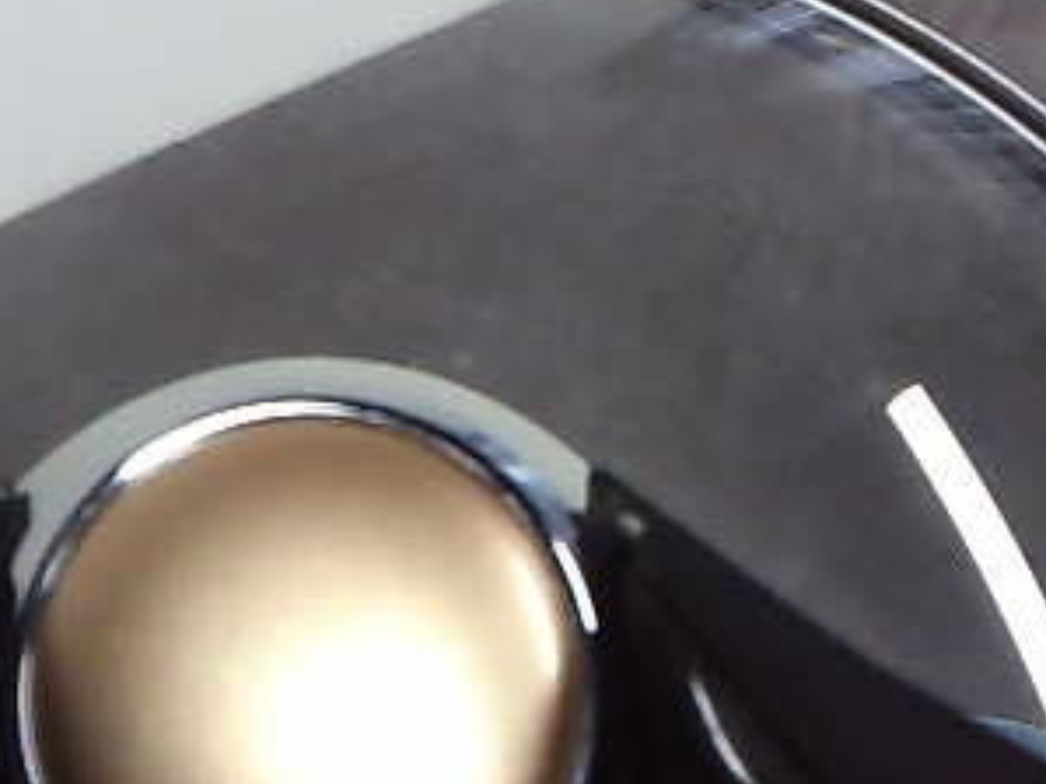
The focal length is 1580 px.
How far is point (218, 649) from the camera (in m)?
0.103
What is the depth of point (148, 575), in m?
0.106
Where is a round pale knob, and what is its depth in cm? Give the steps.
Position in the image: (302, 677)
Endpoints: (22, 701), (582, 701)
Size in the image = 582 - 22 = 560 px
Real size ≈ 3.6 cm
Depth = focal length * real size / size in the image = 1580 * 3.6 / 560 = 10.2 cm
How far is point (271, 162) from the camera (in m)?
0.750
